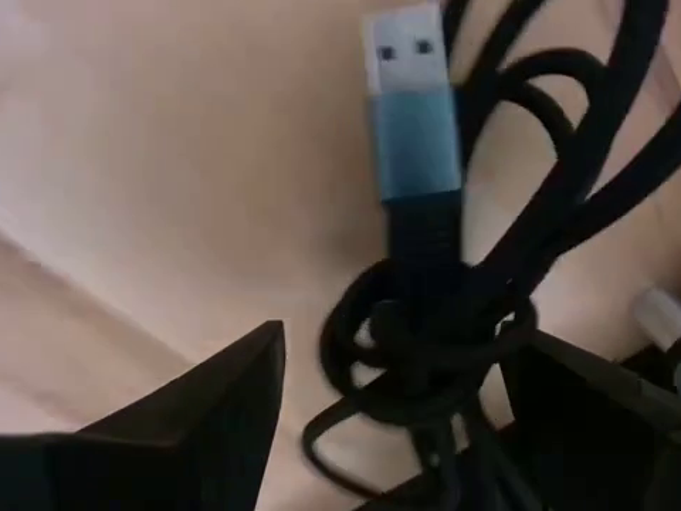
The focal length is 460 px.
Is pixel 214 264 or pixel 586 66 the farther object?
pixel 214 264

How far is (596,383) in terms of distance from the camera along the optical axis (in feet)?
0.232

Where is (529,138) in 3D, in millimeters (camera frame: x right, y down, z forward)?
(43, -26, 102)

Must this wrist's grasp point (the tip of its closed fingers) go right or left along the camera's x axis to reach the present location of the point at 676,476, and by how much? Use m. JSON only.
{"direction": "right", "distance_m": 0.028}

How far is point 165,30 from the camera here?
8.8 cm

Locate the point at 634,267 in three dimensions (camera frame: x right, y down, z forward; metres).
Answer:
(0.080, 0.003, 0.122)

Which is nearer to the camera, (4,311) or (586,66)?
(586,66)

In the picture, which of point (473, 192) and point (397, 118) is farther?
point (473, 192)

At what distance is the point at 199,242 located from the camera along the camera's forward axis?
110 millimetres

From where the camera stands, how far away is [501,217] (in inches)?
4.38

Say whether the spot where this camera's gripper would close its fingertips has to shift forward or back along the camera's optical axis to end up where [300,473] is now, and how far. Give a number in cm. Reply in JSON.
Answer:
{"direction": "forward", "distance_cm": 4.8}

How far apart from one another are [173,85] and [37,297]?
0.065 meters

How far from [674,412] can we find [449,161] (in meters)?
0.051

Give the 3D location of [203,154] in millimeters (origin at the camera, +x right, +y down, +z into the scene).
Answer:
(-29, -22, 100)

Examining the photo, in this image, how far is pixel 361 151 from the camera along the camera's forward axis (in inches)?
3.99

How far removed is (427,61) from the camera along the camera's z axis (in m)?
0.079

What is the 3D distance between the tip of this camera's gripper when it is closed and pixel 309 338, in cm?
2.9

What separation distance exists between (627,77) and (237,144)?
73mm

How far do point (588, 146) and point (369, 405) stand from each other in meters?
0.065

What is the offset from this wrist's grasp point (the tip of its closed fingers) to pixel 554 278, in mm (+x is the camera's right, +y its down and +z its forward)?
(44, -13, 13)

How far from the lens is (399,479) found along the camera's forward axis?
0.524 feet

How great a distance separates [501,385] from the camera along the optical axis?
0.138 m

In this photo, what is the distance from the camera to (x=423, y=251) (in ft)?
0.280

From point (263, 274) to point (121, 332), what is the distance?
0.042 m
